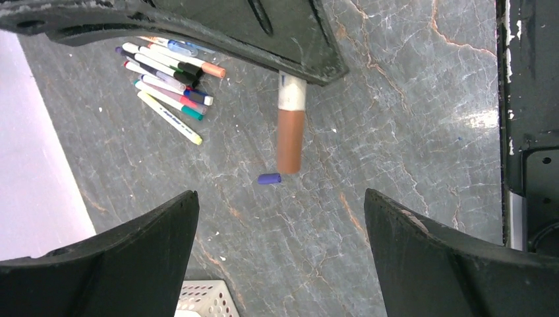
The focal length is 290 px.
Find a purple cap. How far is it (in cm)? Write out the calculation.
Position in the image: (266, 178)
Opposite edges: (257, 179), (281, 177)
Span in the image = √((281 − 257)² + (179 − 177)²) = 24 px
True span ≈ 3.3 cm
Depth = focal length × true span ÷ span in the image = 290 × 3.3 ÷ 24 = 39.9 cm
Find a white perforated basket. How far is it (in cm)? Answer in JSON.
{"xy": [204, 298], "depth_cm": 44.3}
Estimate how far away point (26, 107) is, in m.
0.530
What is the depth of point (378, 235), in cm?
12.6
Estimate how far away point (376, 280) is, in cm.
37.3
